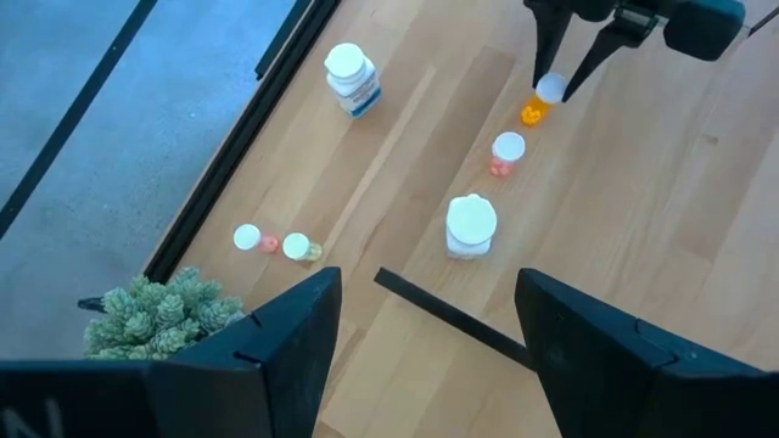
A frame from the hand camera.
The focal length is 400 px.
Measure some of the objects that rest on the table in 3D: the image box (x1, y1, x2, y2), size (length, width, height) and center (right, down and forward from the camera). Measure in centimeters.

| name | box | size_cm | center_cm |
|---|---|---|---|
| white pill bottle | [445, 193, 497, 259] | [4.6, 3.9, 8.5] | [7.0, 1.2, 35.7] |

